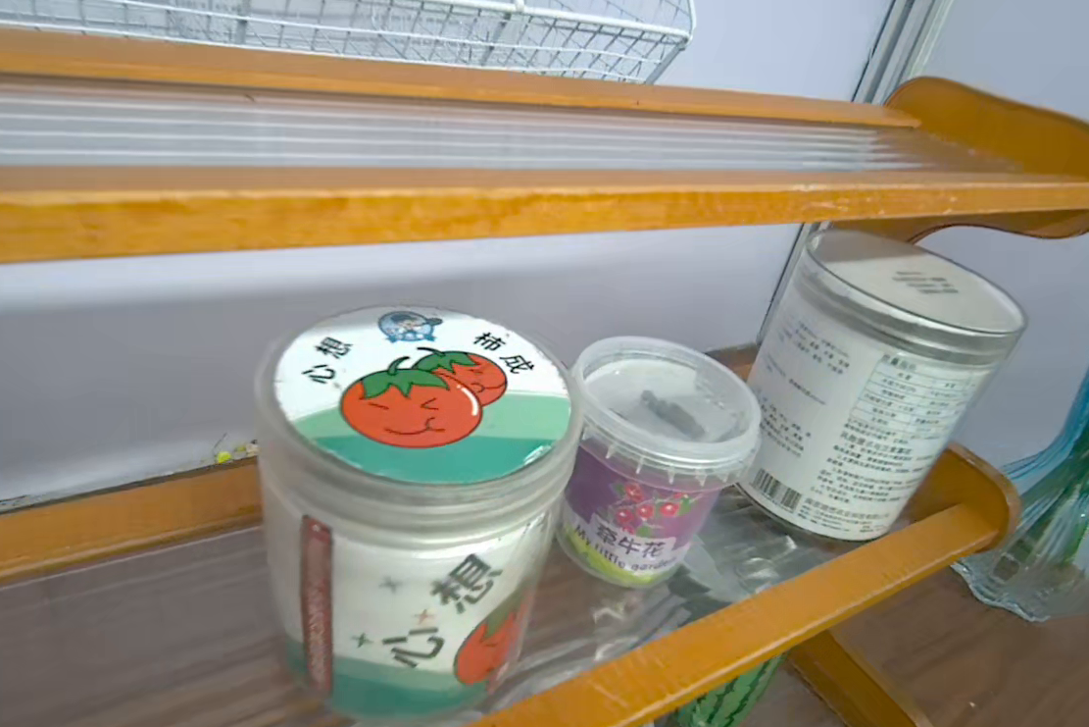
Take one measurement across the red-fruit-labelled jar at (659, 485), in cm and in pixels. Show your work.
Actual size ≈ 8.4 cm
Edge pixels: (651, 582), (671, 342)
Size in pixels = √((671 - 651)² + (582 - 342)²) = 241 px
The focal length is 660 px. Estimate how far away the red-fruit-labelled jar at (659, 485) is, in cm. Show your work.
Distance = focal length × actual size / size in pixels = 660 × 8.4 / 241 = 23.0 cm
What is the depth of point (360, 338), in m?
0.178
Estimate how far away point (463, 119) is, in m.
0.183
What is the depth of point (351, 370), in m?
0.168
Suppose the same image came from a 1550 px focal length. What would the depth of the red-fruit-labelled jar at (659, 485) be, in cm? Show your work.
Distance = focal length × actual size / size in pixels = 1550 × 8.4 / 241 = 54.0 cm
